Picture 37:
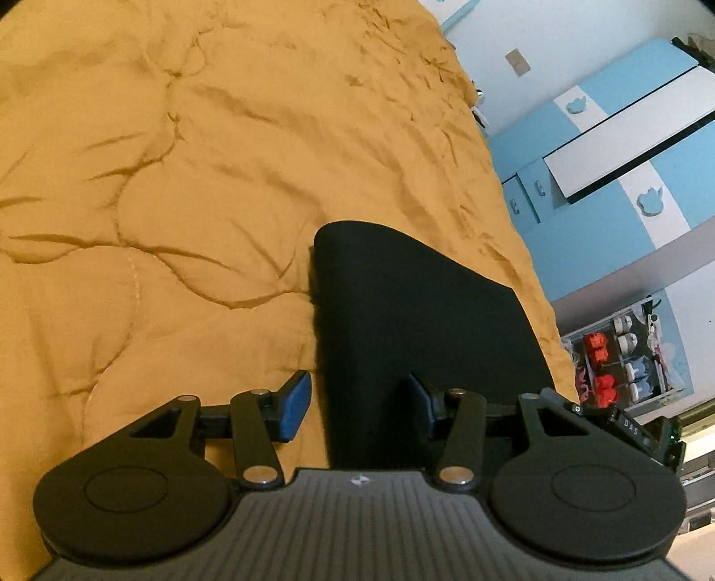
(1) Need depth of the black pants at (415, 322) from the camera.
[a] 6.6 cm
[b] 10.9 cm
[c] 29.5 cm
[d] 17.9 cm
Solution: d
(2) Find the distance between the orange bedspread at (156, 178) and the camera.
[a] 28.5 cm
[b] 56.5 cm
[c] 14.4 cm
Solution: c
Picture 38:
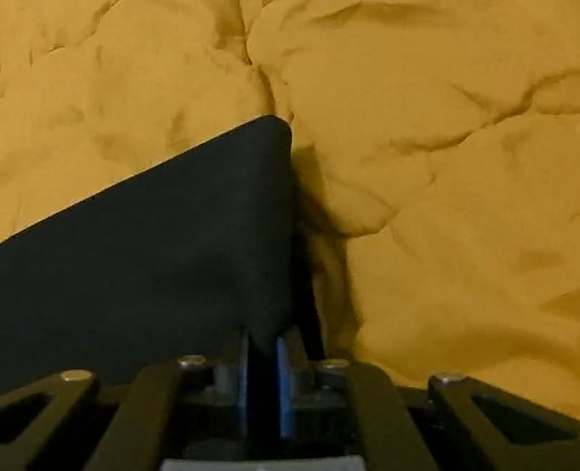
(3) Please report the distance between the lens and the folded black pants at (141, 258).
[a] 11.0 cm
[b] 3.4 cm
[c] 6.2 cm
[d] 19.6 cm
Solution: d
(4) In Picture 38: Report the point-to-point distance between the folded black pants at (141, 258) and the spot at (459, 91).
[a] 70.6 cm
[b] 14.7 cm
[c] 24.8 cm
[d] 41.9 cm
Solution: b
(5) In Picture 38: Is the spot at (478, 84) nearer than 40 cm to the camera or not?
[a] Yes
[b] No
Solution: a
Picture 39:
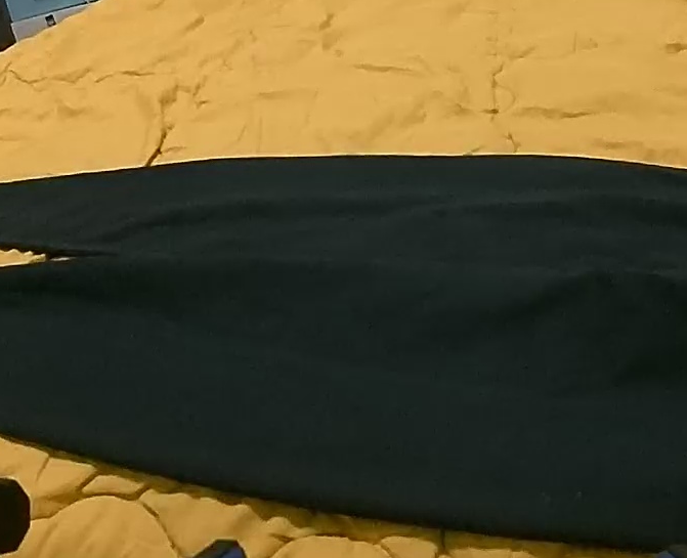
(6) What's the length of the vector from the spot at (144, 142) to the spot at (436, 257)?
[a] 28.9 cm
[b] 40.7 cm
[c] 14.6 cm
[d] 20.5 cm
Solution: b
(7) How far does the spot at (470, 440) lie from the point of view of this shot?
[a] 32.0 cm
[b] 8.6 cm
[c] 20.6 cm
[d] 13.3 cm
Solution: a
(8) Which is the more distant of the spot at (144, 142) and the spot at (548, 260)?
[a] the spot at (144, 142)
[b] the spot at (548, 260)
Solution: a
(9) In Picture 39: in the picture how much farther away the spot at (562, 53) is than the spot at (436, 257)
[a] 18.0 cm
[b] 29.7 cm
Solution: b
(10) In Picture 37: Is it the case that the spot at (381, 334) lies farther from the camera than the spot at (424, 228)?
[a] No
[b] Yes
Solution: a
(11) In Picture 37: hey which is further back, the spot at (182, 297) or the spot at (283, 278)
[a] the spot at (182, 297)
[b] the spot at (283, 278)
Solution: b
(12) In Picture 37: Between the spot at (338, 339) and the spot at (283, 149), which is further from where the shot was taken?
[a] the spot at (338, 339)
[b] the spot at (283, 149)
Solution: b
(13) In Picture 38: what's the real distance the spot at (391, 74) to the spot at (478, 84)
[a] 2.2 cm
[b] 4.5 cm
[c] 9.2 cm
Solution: b
